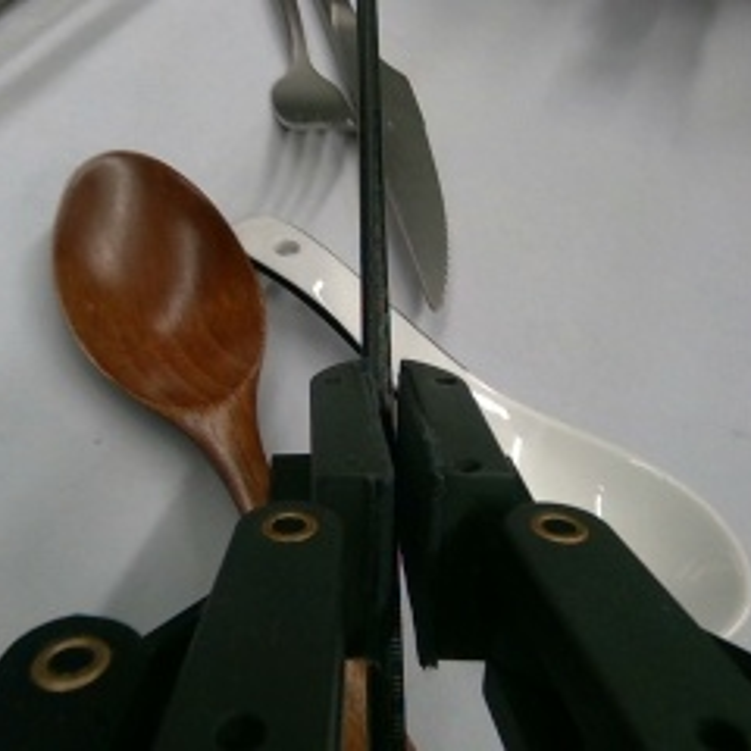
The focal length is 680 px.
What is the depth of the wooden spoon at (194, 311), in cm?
15.4
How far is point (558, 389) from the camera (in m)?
0.17
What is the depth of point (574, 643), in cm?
5.6
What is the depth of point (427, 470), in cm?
8.1
